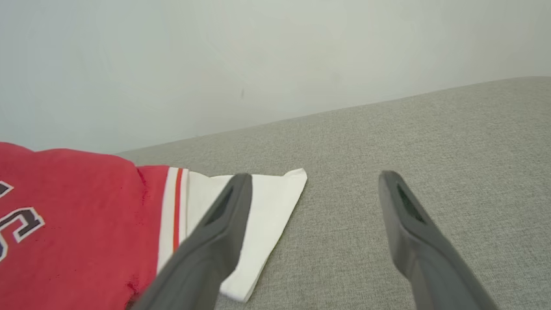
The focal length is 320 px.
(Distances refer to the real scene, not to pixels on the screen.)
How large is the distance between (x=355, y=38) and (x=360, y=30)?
0.051 ft

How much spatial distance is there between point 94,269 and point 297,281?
0.413 ft

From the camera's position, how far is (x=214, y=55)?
0.619m

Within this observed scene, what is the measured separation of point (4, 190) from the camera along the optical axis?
23.0 centimetres

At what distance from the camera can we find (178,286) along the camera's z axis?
71 millimetres

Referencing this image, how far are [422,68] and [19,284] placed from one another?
615 mm

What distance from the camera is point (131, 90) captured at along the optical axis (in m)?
0.671

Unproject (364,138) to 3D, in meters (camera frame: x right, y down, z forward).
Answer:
(0.097, -0.019, 0.335)

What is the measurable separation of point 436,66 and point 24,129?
0.849m

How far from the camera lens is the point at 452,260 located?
0.225 ft

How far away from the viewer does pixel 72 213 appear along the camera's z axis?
0.236m

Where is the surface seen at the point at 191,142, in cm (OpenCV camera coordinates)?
(-11.2, -1.6, 46.0)

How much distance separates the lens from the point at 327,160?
0.312 meters

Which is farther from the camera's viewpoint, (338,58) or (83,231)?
(338,58)

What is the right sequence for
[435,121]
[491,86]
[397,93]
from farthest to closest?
[397,93] > [491,86] > [435,121]

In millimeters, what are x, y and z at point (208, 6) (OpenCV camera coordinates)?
(-111, -254, 583)

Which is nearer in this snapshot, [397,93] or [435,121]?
[435,121]

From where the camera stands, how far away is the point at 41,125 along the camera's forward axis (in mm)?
730

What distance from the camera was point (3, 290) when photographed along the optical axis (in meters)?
0.177

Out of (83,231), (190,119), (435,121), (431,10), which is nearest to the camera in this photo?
(83,231)

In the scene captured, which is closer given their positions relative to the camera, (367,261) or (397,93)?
(367,261)

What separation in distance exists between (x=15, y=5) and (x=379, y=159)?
700mm

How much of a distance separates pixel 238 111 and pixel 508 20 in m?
0.529
